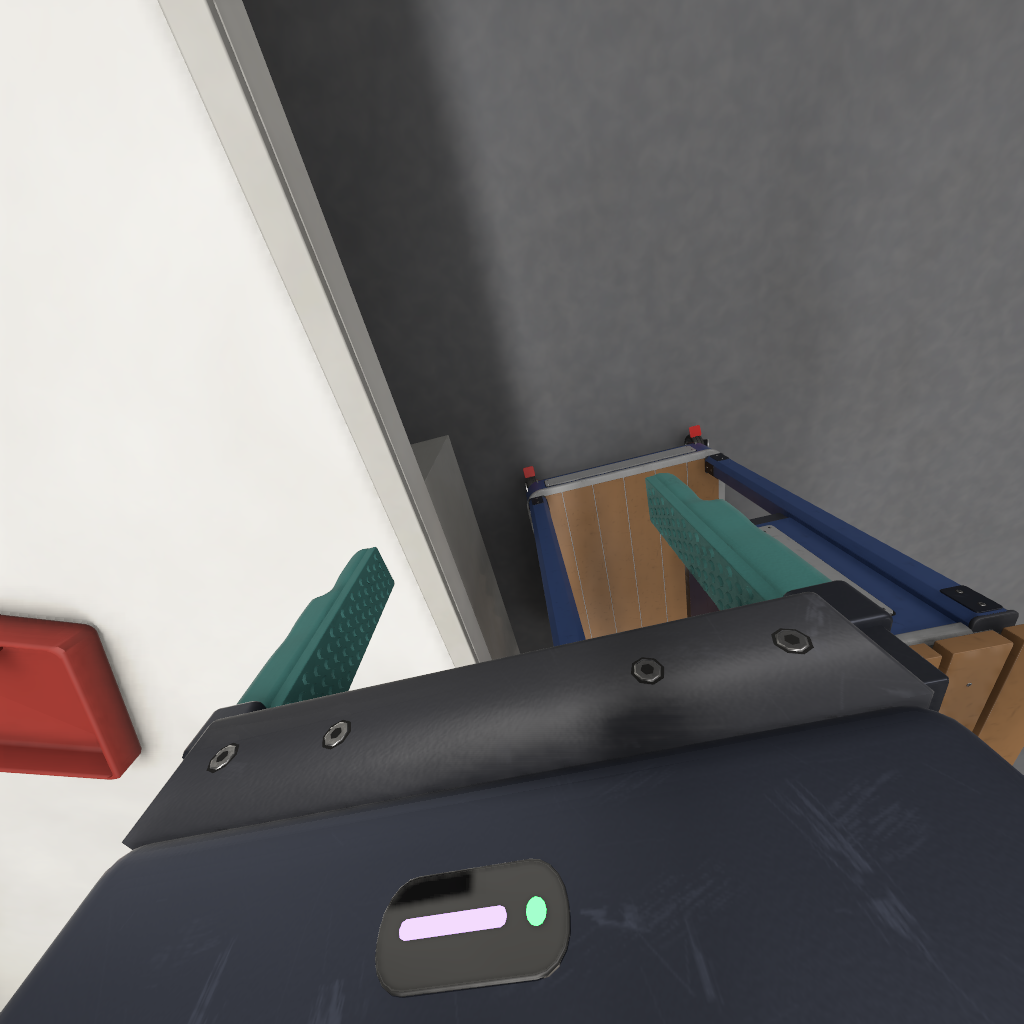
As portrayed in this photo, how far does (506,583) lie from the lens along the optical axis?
136.0 cm

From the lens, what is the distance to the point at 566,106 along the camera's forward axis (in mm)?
809

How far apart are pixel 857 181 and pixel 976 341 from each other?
1.968ft

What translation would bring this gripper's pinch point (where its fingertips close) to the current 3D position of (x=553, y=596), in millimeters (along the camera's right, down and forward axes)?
(73, 139, 494)

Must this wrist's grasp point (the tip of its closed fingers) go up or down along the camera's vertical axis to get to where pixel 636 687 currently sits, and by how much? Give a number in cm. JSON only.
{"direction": "down", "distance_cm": 1.6}

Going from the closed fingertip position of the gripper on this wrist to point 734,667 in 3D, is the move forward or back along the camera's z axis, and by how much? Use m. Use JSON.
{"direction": "back", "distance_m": 0.101}

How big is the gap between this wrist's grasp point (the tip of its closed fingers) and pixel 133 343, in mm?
334

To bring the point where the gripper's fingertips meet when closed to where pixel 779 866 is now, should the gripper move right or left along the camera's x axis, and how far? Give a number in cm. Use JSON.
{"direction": "right", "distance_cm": 2.4}

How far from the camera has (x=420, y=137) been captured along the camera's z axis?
823 mm

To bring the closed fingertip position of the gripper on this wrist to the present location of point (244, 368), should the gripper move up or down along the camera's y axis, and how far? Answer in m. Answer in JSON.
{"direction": "up", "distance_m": 0.119}

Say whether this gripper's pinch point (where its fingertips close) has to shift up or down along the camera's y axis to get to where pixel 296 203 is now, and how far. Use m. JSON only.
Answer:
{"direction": "up", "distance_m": 0.212}

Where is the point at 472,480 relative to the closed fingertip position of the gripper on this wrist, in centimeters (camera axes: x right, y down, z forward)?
(-12.6, -10.9, 102.8)

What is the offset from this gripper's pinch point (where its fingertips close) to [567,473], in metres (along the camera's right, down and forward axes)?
(0.167, -0.125, 0.960)

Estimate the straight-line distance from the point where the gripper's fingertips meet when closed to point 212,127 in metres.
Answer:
0.312

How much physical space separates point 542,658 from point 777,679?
33mm

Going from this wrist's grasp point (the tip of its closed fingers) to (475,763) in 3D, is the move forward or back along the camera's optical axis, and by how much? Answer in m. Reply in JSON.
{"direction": "back", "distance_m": 0.103}

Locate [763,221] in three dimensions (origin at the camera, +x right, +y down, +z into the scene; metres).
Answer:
(0.618, -0.714, 0.909)

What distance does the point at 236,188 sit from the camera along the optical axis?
0.238m

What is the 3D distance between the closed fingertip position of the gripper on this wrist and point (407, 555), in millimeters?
221

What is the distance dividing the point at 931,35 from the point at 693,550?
4.823ft
